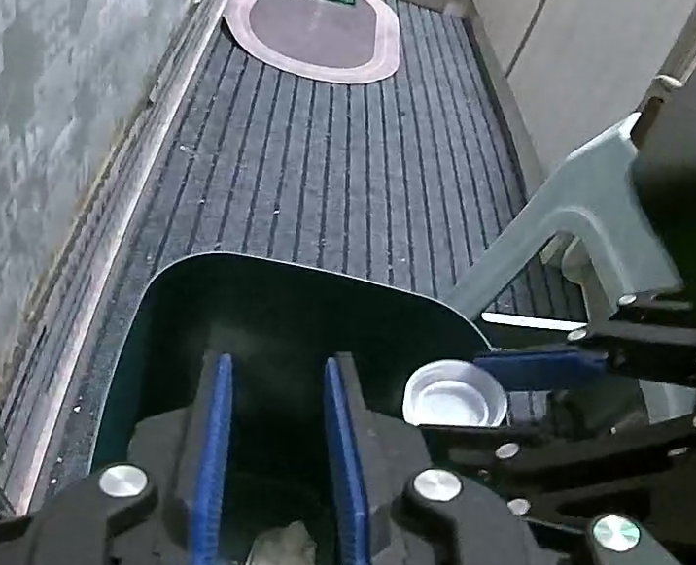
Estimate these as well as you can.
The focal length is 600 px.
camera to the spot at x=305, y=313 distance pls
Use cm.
39.2cm.

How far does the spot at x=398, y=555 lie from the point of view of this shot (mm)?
75mm.

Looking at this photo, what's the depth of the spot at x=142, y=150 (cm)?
67.2cm.

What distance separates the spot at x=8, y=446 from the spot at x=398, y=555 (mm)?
431mm.

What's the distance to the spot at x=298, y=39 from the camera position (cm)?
113.0cm.

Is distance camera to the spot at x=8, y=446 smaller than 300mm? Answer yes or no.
No.

